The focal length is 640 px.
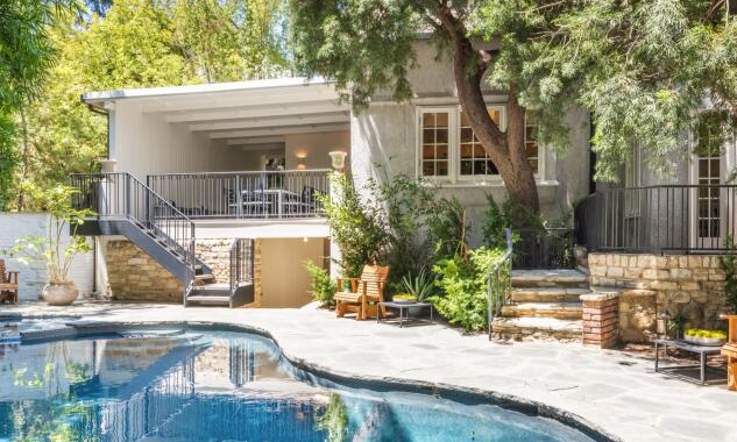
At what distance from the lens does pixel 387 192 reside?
1197 cm

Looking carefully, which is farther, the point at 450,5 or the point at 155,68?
the point at 155,68

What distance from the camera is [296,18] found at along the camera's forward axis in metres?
10.5

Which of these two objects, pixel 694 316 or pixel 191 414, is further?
pixel 694 316

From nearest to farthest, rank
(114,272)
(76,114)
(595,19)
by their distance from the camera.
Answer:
(595,19), (114,272), (76,114)

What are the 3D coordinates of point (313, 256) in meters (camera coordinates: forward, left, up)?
(17.42, 1.45, -0.97)

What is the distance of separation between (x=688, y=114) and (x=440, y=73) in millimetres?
6706

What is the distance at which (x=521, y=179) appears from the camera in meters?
10.8

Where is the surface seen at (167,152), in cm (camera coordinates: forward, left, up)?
(1681, 515, 174)

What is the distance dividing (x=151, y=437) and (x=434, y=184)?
7354 millimetres

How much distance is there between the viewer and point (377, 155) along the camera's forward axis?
496 inches

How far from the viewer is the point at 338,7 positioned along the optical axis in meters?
10.1

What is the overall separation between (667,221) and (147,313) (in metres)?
9.65

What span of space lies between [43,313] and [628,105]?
37.7 ft

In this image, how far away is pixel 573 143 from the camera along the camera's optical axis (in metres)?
11.6

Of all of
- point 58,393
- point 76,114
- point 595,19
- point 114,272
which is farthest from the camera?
point 76,114

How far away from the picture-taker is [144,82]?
76.7 ft

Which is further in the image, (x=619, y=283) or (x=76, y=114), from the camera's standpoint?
(x=76, y=114)

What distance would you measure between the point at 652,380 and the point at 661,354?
1.42 m

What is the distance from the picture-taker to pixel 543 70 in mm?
8549

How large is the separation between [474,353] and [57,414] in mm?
4817

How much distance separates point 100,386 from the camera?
8.06m

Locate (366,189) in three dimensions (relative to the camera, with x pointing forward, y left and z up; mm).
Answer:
(12591, 20, 622)
